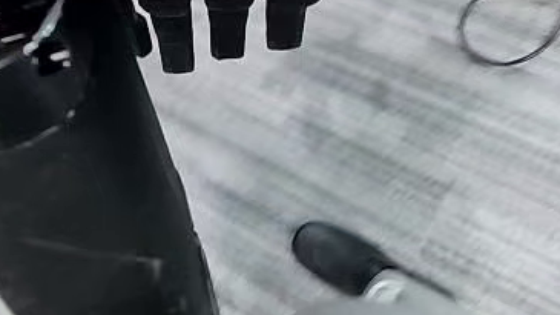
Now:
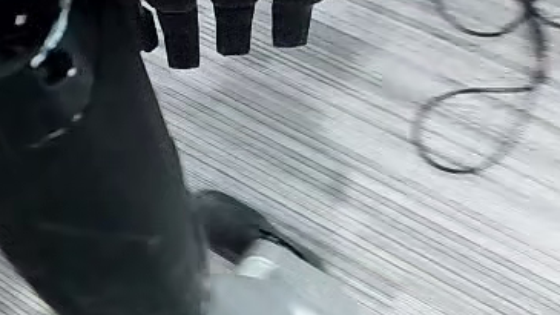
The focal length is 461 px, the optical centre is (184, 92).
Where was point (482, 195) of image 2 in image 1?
[537, 95]
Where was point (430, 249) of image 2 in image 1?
[477, 149]
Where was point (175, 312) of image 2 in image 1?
on the gripper
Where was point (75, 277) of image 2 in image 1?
on the gripper
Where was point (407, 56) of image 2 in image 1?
out of view
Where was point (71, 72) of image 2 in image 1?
on the gripper
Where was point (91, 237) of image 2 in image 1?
on the gripper
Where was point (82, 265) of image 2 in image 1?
on the gripper
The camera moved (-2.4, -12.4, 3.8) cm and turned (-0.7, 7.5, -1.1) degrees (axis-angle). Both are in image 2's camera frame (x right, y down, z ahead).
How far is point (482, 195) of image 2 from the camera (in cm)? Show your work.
In image 1: (537, 95)
Lens distortion: small
With the camera's turn undone = (537, 95) rotated by (0.7, -7.5, 1.1) degrees = (449, 95)
Parallax in y = 95 - 195 = -100 px
Pixels from centre = 95 - 92 = 3 px
Depth = (focal length × move down - pixels from centre × move ahead) / parallax = (461 × (-12.4) - 3 × 3.8) / (-100) = (-5716.4 - 11.4) / (-100) = -5727.8 / (-100) = 57.3 cm
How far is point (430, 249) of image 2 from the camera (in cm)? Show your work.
In image 1: (477, 149)
Lens distortion: small
With the camera's turn undone = (477, 149) rotated by (0.7, -7.5, 1.1) degrees = (397, 144)
Parallax in y = 144 - 249 = -105 px
Pixels from centre = 144 - 92 = 52 px
Depth = (focal length × move down - pixels from centre × move ahead) / parallax = (461 × (-12.4) - 52 × 3.8) / (-105) = (-5716.4 - 197.6) / (-105) = -5914 / (-105) = 56.3 cm
